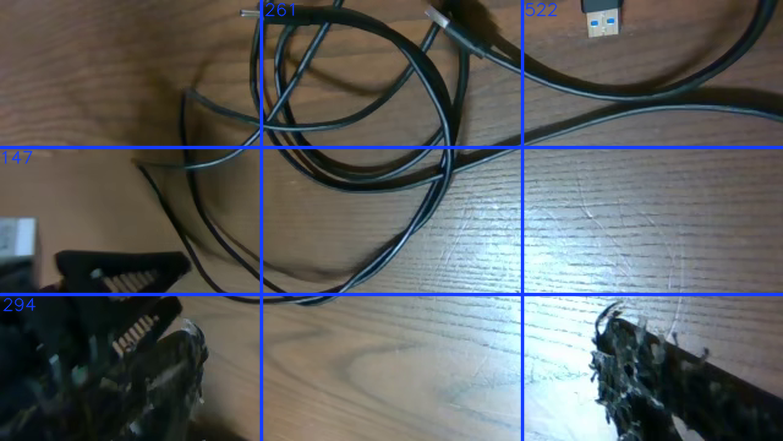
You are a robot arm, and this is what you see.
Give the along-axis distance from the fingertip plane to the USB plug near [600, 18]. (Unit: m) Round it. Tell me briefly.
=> 0.12 meters or so.
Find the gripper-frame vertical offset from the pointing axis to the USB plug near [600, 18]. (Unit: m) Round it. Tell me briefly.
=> Nudge it 0.08 meters up.
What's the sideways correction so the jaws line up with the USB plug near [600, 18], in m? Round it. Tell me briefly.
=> 0.09 meters to the right or so.
